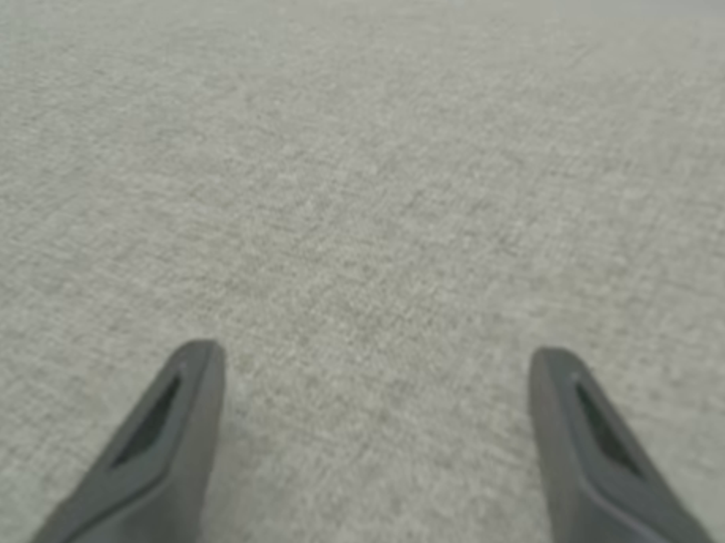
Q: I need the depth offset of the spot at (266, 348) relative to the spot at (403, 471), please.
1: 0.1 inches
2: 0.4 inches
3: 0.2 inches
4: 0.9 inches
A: 4: 0.9 inches
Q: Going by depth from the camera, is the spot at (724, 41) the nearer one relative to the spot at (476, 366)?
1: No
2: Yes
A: 1: No
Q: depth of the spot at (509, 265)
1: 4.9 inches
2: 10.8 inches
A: 1: 4.9 inches
